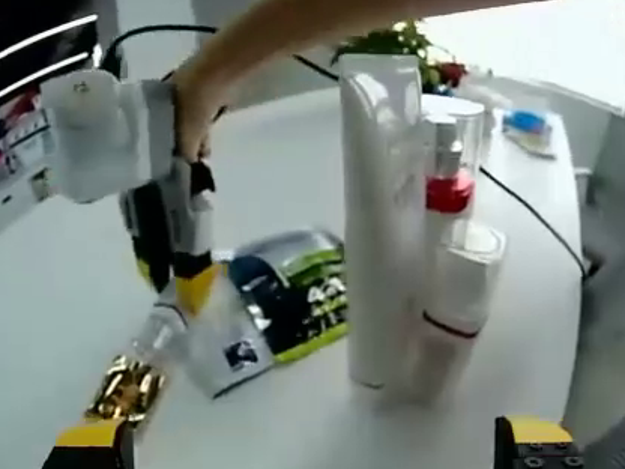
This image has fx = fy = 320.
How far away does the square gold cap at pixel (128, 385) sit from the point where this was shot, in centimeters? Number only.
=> 19.5
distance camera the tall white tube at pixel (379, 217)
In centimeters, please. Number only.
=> 9.9
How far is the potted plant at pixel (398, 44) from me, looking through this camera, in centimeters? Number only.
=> 82.4
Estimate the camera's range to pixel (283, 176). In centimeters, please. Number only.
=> 50.2
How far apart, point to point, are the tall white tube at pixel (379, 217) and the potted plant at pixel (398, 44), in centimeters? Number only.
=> 96.1
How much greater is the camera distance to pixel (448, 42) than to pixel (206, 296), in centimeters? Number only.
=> 153.8
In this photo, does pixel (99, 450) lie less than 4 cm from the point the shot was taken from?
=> no
